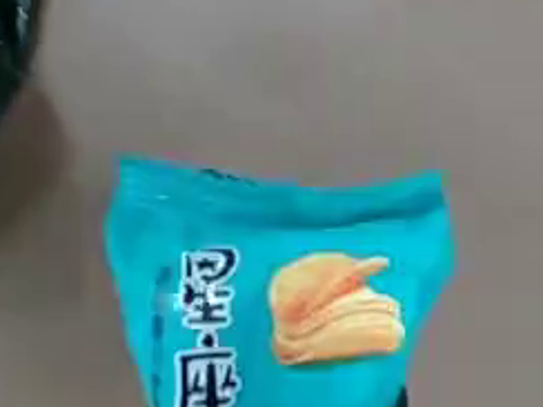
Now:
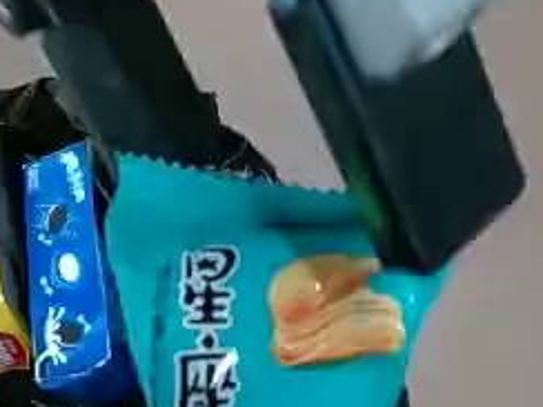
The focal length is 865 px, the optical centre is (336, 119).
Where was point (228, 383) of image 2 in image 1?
moved
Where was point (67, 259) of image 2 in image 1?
out of view
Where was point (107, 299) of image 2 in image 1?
out of view
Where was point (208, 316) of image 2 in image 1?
moved
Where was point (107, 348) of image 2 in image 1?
out of view
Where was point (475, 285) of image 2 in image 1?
out of view
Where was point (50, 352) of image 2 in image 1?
out of view
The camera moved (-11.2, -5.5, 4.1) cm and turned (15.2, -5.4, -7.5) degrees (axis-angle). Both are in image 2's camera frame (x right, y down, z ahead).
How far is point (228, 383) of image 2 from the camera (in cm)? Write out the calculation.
In image 1: it moved, so can't triangulate
Estimated depth ≈ 12.4 cm
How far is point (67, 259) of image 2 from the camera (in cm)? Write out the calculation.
In image 1: out of view, so can't triangulate
Estimated depth ≈ 56.8 cm
